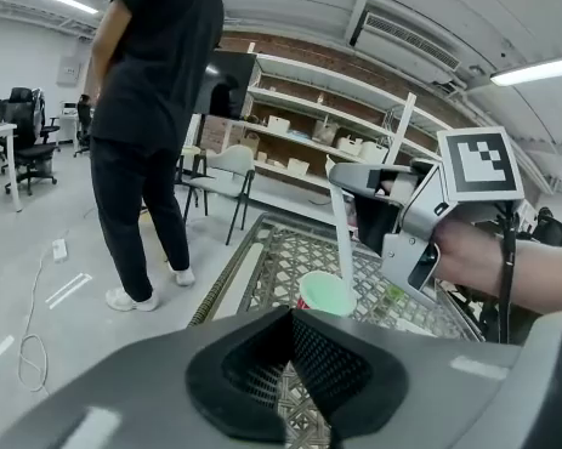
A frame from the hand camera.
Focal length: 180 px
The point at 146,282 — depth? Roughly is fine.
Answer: about 77cm
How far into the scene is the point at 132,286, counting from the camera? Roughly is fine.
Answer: about 72cm
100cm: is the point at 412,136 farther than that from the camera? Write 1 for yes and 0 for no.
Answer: 1
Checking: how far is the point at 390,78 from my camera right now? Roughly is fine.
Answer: about 202cm
